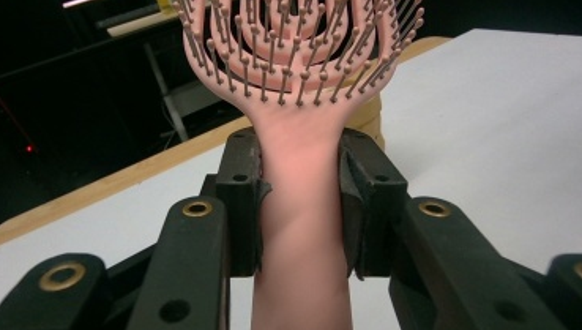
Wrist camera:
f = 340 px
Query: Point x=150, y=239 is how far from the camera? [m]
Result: 0.313 meters
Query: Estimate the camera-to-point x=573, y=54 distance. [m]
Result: 0.452 meters
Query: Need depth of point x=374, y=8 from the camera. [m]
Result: 0.106 meters
